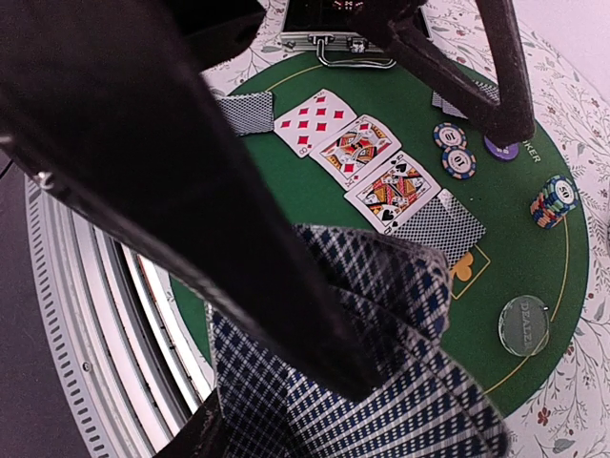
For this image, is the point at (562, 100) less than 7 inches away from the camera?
no
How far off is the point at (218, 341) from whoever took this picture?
2.7 inches
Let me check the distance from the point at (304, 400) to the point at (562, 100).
20.9 inches
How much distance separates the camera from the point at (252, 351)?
2.8 inches
